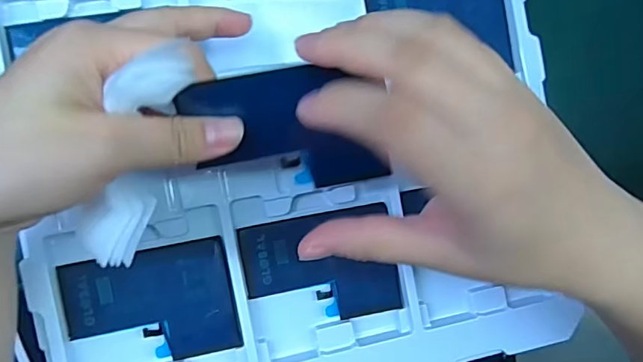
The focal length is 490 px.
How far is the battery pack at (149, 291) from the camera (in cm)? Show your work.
Edges: (65, 321), (232, 290)
Actual span ≈ 9.7 cm
Span in pixels = sqrt((232 - 65)^2 + (321 - 290)^2) = 170 px
Distance = focal length * actual span / span in pixels = 490 * 9.7 / 170 = 28.0 cm
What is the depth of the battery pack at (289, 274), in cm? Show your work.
Edges: (248, 293), (397, 266)
Actual span ≈ 9.1 cm
Span in pixels = sqrt((397 - 248)^2 + (293 - 266)^2) = 151 px
Distance = focal length * actual span / span in pixels = 490 * 9.1 / 151 = 29.5 cm
